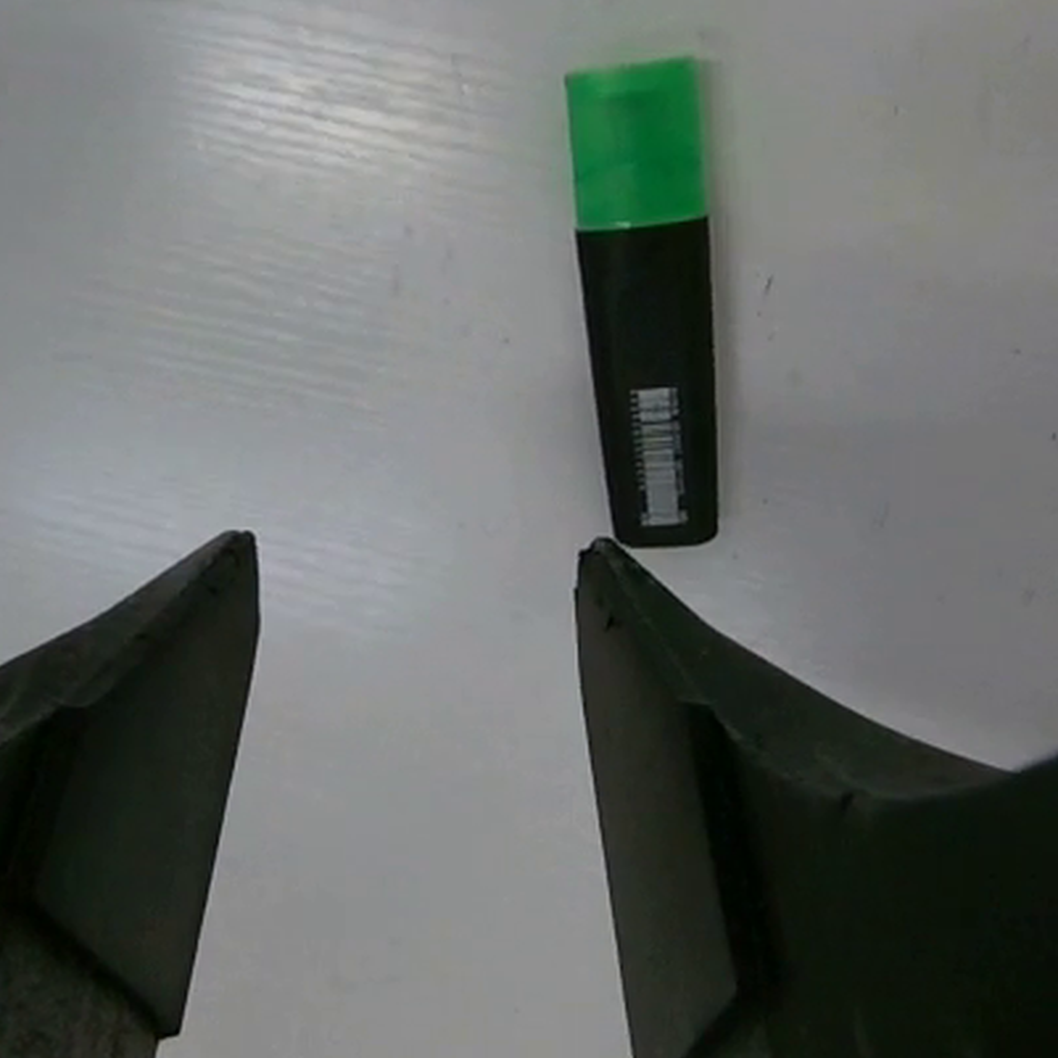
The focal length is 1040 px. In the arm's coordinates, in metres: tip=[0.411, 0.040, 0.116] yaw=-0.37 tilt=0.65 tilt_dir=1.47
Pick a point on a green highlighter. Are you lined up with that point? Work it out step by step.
Green highlighter: pixel (637, 130)
Spot straight below the gripper: (512, 405)
Error right in the picture ≈ 0.026 m
Error up in the picture ≈ 0.062 m
Picture right, in the arm's axes = (cos(yaw), sin(yaw)) = (cos(-0.37), sin(-0.37)) = (0.932, -0.362)
Picture up, in the arm's axes = (-sin(yaw), cos(yaw)) = (0.362, 0.932)
Move = error right · picture right + error up · picture up = 0.026 · (0.932, -0.362) + 0.062 · (0.362, 0.932) = (0.047, 0.048) m
New position = tip + move = (0.411, 0.040) + (0.047, 0.048) = (0.458, 0.088) m
Distance to move = √(0.047² + 0.048²) = 0.067 m
Lined up (within 0.02 m)? 0.067 ≥ 0.02, so no
